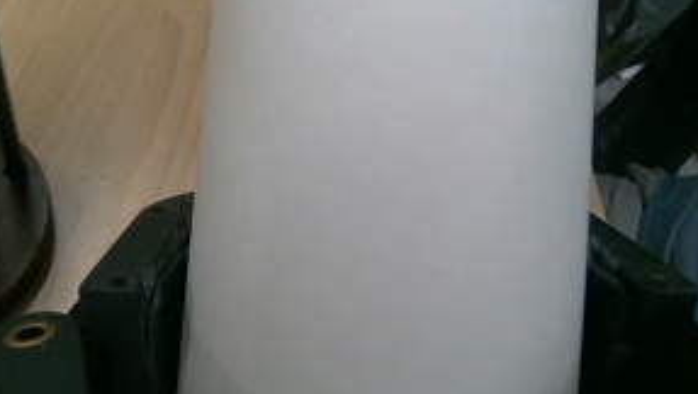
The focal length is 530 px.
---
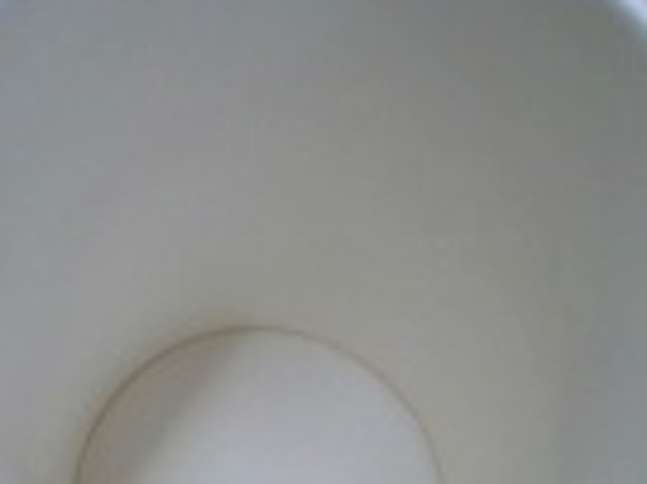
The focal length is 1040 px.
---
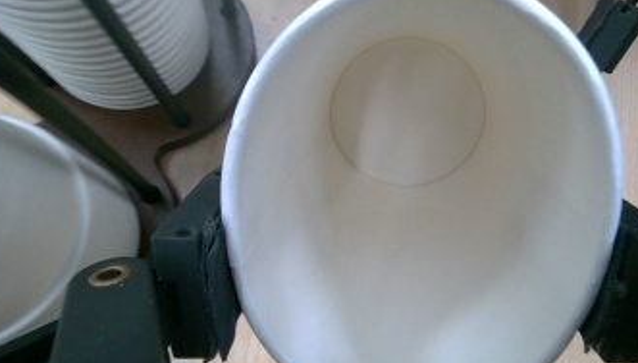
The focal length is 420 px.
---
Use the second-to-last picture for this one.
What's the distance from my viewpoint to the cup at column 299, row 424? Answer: 139 millimetres
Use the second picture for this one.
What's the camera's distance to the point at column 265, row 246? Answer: 126 millimetres
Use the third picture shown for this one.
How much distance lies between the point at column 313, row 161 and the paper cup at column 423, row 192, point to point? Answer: 41 millimetres
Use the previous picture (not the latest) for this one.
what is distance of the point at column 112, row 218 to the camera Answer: 106 millimetres
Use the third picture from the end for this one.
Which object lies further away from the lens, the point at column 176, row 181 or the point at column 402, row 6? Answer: the point at column 176, row 181
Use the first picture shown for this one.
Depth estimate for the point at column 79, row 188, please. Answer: 210 millimetres
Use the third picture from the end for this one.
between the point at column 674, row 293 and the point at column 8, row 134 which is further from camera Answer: the point at column 8, row 134
